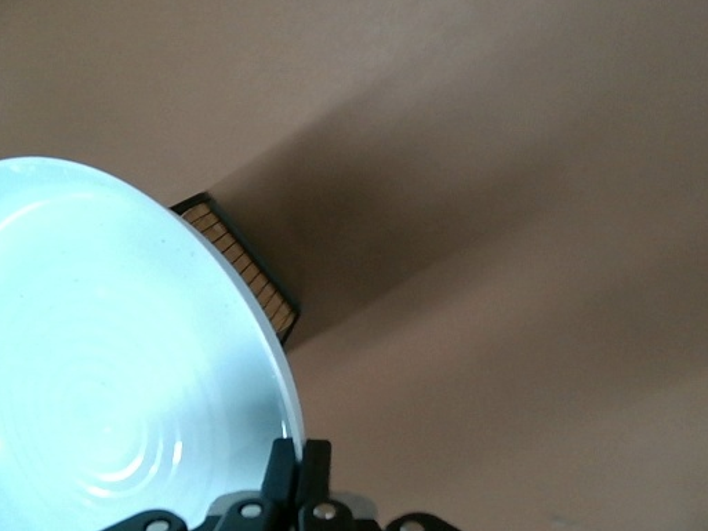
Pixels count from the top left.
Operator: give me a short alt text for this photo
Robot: pale round dish and wire grid against tan
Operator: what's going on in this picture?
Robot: a shiny, pale round dish fills the left side, with a dark-edged wire grid partly hidden behind it and soft shadows across a plain tan surface.
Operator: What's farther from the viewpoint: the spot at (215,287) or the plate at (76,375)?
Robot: plate at (76,375)
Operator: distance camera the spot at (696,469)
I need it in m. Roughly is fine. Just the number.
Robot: 0.56
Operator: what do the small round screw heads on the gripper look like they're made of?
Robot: metal
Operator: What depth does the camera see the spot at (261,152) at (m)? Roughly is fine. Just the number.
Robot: 0.51
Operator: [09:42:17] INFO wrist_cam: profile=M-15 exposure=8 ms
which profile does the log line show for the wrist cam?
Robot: the log shows profile M-15.
